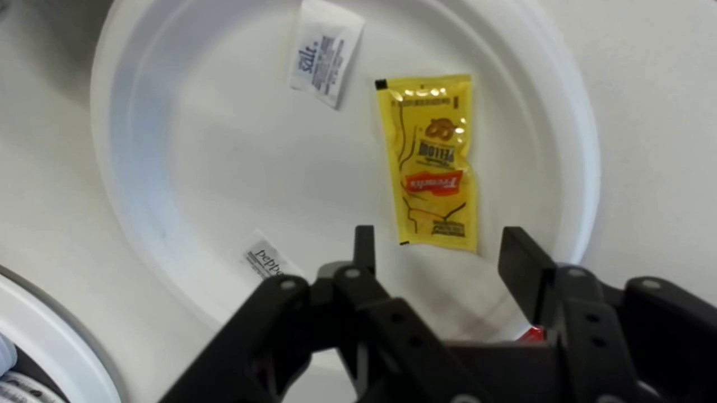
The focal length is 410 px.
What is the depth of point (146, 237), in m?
0.217
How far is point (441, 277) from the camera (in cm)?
20.3
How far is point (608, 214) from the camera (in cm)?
17.1
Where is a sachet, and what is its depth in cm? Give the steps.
Position in the image: (431, 162)
Edge pixels: (389, 168), (469, 163)
Span in the image = sqrt((469 - 389)^2 + (168 - 163)^2) = 80 px
True span: about 3.4 cm
Distance = focal length * true span / span in the image = 410 * 3.4 / 80 = 17.4 cm
